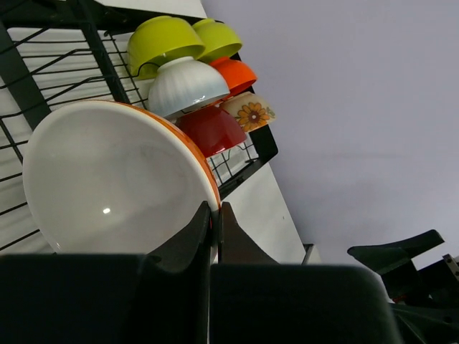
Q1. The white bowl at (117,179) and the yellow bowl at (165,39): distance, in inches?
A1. Just about 9.5 inches.

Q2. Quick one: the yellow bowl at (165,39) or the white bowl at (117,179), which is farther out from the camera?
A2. It's the yellow bowl.

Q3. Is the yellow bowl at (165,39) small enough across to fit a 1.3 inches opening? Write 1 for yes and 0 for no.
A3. 0

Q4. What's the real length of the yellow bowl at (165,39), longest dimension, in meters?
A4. Roughly 0.092 meters.

